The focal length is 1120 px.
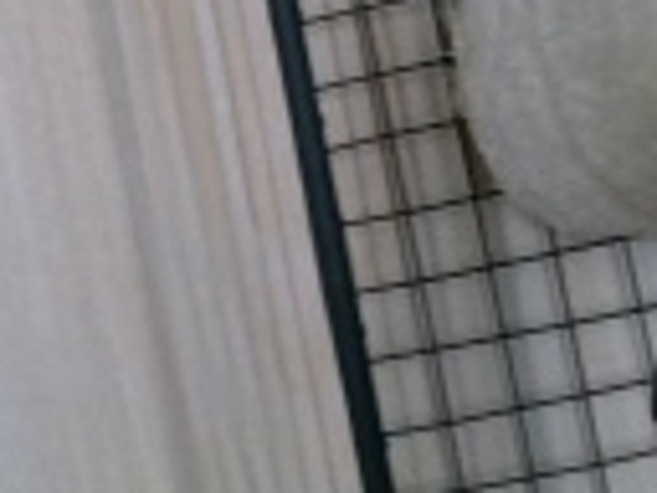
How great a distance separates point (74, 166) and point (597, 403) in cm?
10.9

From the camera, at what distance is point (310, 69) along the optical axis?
21.6 centimetres

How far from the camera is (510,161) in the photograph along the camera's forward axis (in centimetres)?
19.9

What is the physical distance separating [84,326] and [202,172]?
38 millimetres

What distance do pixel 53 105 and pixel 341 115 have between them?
56 millimetres

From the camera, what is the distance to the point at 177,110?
0.216m

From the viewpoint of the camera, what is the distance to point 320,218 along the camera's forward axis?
218mm

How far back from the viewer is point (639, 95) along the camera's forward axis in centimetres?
14.3

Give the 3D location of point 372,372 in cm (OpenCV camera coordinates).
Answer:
(0.7, 2.4, 21.9)

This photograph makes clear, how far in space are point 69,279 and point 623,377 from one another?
106 mm

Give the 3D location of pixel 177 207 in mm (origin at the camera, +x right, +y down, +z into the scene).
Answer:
(-30, -8, 216)

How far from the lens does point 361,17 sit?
0.714ft

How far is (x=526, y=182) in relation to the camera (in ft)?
0.659

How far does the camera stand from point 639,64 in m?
0.139

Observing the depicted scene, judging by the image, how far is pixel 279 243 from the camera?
21.8 centimetres

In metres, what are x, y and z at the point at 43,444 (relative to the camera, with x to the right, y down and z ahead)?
(-0.056, 0.039, 0.216)
